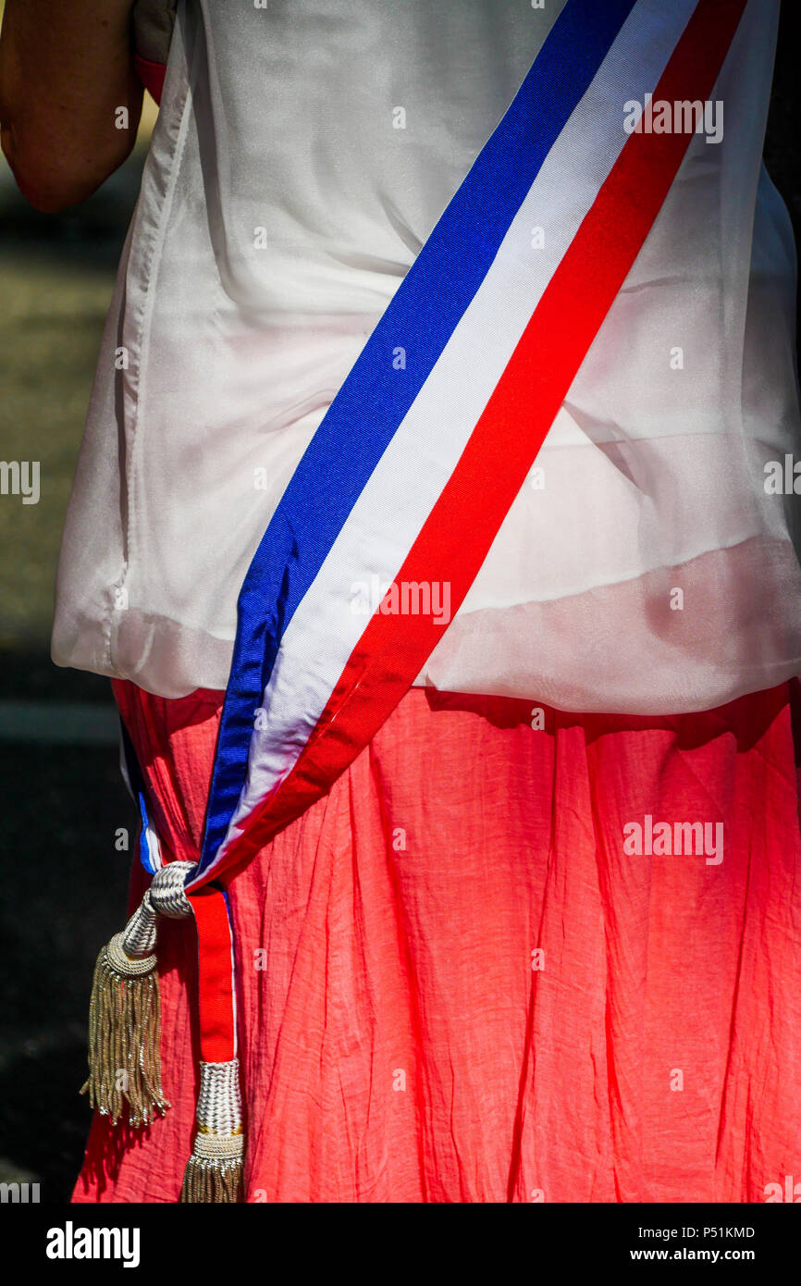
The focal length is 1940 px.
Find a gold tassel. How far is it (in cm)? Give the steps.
Position in the image: (125, 1025)
Edges: (117, 1120), (145, 894)
Apparent span = sqrt((145 - 117)**2 + (1120 - 894)**2) = 228 px
Real span ~ 12.3 cm
Depth = focal length * real span / apparent span = 1940 * 12.3 / 228 = 104.7 cm
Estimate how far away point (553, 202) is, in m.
0.974
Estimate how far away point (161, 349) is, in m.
0.983
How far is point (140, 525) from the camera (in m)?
0.985
